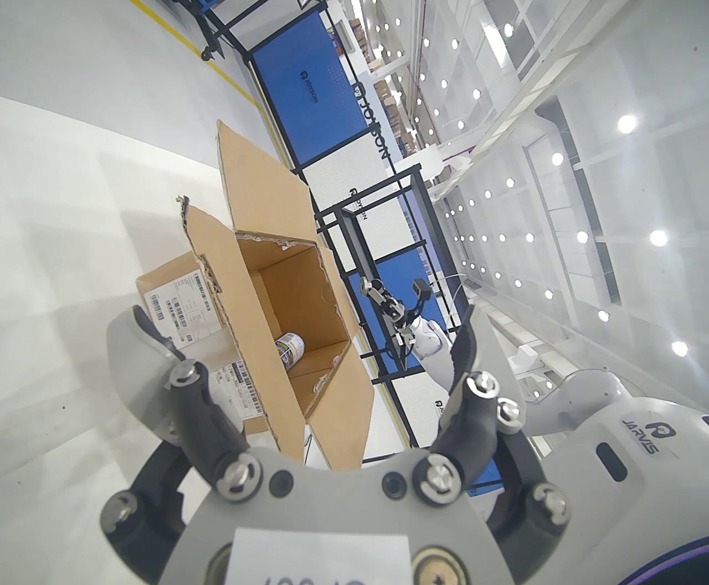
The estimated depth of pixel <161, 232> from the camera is forty centimetres.
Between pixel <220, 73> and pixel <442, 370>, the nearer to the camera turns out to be pixel <442, 370>.
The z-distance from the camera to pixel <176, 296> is thirty-two centimetres.
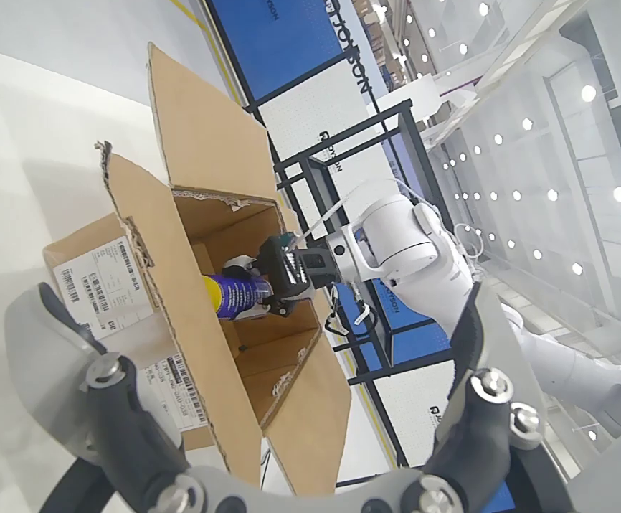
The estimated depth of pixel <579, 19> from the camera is four hundred six centimetres.
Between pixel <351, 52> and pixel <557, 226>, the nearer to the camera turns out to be pixel <351, 52>.
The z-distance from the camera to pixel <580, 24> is four hundred eight centimetres.
